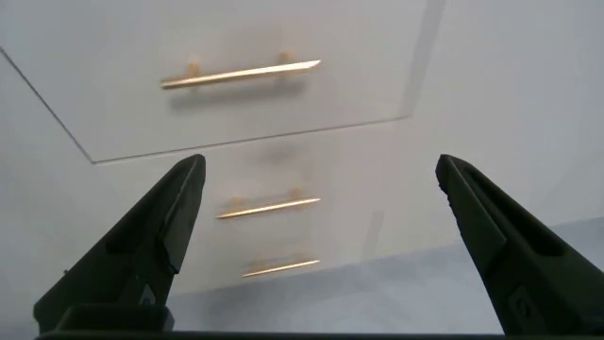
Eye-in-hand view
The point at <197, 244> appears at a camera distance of 0.579 meters.
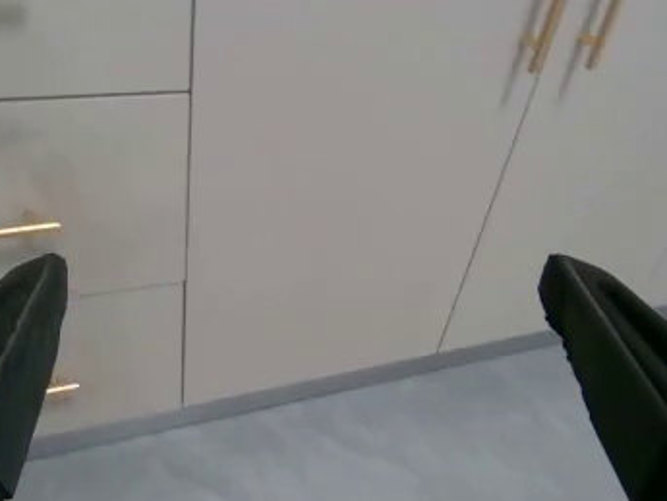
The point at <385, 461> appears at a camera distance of 0.976 meters.
